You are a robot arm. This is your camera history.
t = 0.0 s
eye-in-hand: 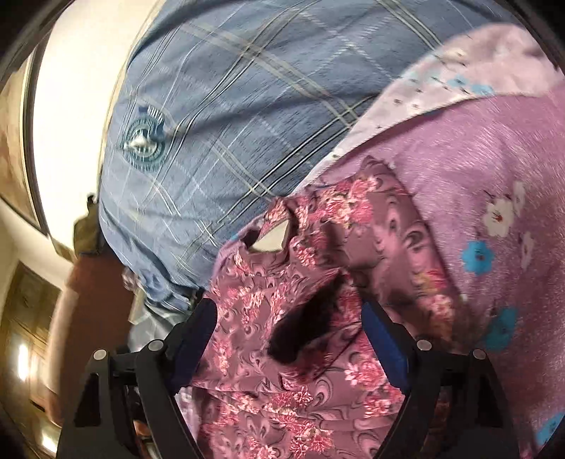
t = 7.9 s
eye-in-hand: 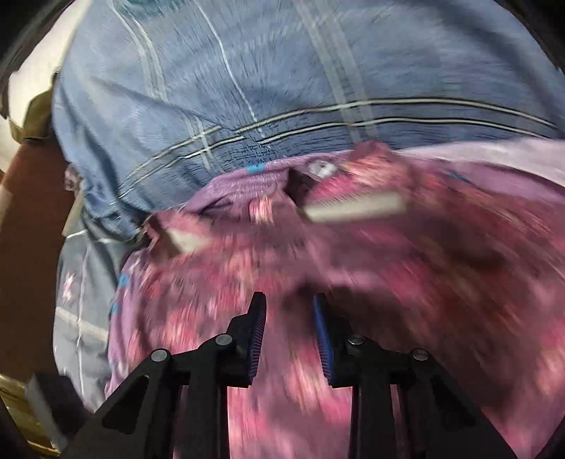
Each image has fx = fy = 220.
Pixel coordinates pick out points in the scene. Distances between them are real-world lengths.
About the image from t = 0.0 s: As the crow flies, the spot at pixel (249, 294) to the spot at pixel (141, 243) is 39.5 centimeters.
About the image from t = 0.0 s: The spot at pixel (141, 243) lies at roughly 48.5 centimeters from the camera.
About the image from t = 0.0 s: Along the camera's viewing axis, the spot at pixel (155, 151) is 31.1 centimeters out.
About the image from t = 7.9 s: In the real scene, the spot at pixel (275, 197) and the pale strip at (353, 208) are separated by 5.6 centimeters, point to point.
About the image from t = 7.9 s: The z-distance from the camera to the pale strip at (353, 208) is 13.4 centimeters.
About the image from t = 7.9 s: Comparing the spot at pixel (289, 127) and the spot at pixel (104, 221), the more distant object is the spot at pixel (104, 221).
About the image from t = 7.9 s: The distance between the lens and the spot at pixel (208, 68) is 12.5 centimeters.
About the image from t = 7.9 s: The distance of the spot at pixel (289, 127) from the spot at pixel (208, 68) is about 8.6 centimeters.
